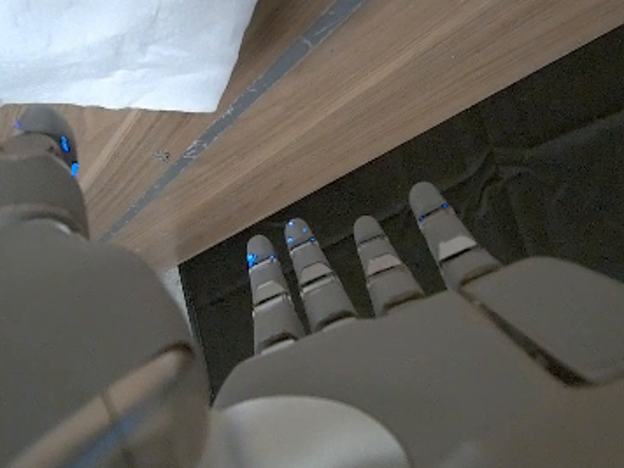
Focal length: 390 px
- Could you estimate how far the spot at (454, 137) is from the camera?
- 469 millimetres
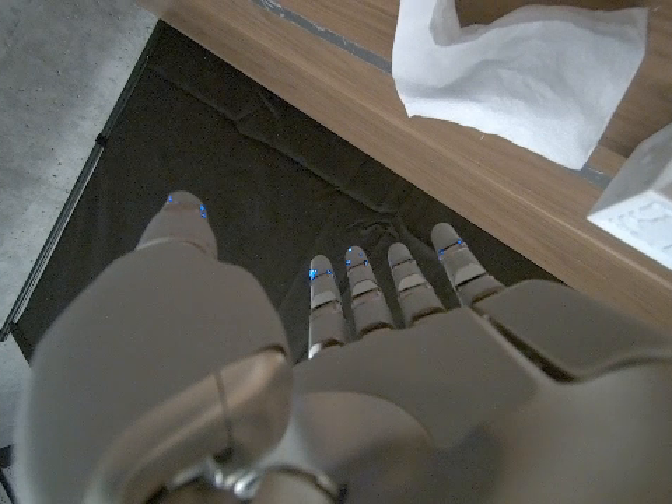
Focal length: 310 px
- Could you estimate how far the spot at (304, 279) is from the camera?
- 570 millimetres
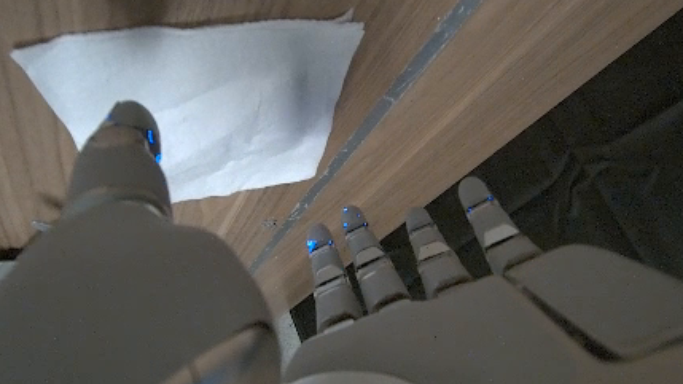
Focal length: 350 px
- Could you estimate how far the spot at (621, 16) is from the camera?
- 309 millimetres
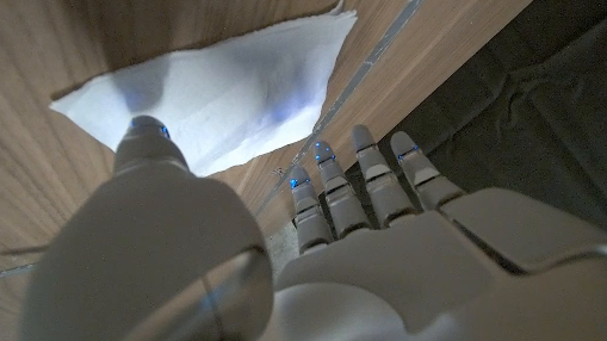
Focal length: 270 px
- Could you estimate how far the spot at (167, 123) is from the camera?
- 164 millimetres
